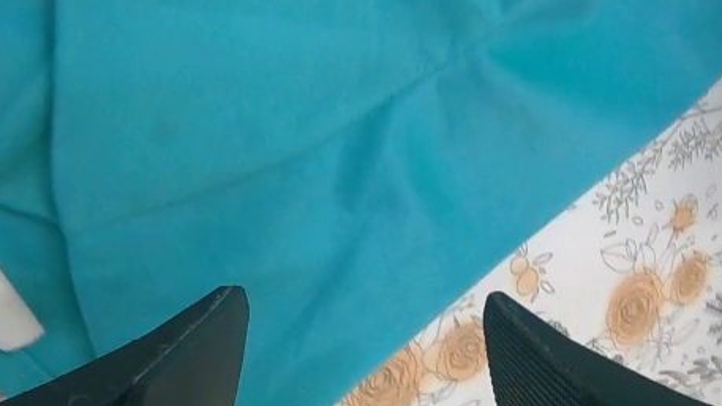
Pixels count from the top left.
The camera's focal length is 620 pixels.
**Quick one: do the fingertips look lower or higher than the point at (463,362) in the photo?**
higher

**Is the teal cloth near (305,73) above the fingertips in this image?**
yes

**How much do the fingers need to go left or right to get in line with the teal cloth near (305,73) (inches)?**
left: 0.7 in

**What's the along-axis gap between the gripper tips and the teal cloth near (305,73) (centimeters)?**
7.5 cm

